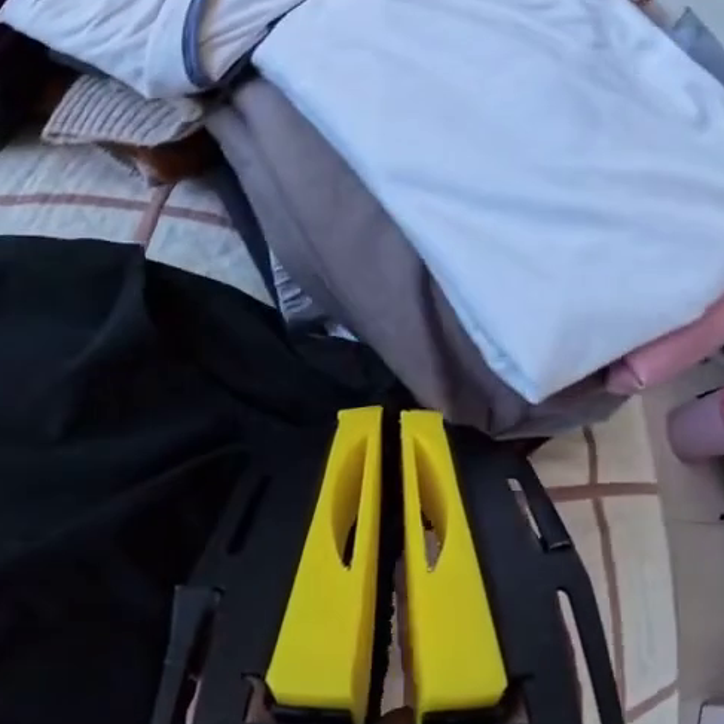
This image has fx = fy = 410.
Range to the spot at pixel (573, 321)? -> approx. 11.9 cm
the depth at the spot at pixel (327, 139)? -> approx. 16.4 cm
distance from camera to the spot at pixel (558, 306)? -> approx. 12.0 cm
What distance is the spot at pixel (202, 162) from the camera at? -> approx. 30.3 cm
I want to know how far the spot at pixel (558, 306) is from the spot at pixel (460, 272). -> approx. 3.2 cm
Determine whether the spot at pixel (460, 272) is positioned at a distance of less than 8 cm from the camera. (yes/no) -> no
